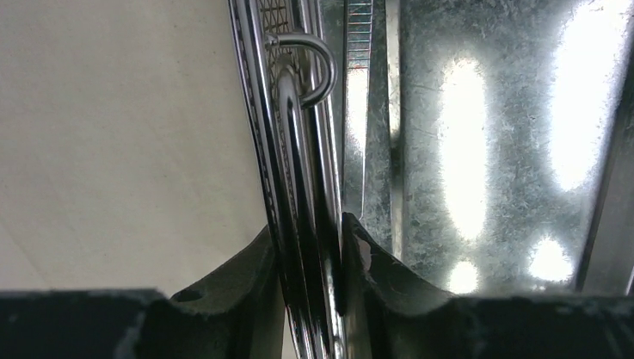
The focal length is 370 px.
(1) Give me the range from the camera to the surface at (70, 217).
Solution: 179mm.
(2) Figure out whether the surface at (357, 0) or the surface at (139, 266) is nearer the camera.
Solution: the surface at (357, 0)
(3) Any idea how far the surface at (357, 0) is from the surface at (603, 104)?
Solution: I get 108mm.
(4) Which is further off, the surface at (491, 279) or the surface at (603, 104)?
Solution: The surface at (491, 279).
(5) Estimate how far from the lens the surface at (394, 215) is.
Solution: 169mm, roughly.
